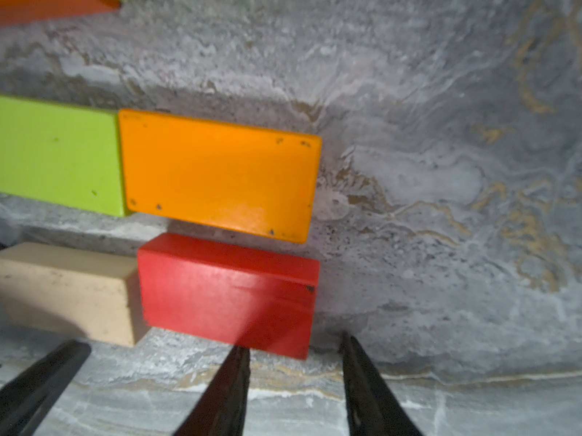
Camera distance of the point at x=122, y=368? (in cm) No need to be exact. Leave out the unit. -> 12
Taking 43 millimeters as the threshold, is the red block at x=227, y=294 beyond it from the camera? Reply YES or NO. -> YES
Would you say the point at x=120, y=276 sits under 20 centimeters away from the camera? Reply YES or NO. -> YES
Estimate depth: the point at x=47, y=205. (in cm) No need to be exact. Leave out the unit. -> 10
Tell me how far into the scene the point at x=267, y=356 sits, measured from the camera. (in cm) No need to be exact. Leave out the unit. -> 10
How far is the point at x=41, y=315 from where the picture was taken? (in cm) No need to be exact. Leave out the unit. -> 10
